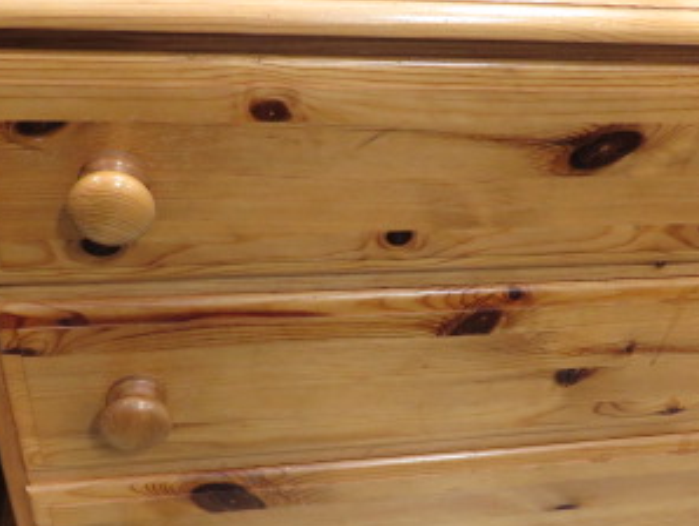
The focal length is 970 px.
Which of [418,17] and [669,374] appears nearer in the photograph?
[418,17]

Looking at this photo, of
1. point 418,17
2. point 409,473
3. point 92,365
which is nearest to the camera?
point 418,17

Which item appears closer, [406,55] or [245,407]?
[406,55]

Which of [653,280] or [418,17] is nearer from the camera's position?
[418,17]

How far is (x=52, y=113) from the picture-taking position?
642 millimetres

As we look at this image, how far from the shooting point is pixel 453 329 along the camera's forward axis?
796 mm

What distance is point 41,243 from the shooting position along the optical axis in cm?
69

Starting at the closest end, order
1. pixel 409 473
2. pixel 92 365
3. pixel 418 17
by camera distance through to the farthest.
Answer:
pixel 418 17 → pixel 92 365 → pixel 409 473

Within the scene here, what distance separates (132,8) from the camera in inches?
23.7

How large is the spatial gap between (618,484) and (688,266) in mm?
272

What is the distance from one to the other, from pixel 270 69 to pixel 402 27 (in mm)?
90

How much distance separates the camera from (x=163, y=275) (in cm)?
73

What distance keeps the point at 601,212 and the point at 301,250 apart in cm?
23

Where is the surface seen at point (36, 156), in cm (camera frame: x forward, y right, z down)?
(66, -20, -7)

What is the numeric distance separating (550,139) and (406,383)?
25 cm

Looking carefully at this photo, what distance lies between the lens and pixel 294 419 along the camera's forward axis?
83cm

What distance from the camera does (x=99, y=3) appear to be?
600mm

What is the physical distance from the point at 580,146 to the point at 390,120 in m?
0.15

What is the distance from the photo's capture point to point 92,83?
0.63 meters

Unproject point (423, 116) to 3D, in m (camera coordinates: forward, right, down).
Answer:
(0.68, 0.05, -0.10)

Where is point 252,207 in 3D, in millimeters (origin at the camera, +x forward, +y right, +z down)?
(698, -67, -38)

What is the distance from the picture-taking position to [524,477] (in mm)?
931

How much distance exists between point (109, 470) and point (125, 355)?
0.14m
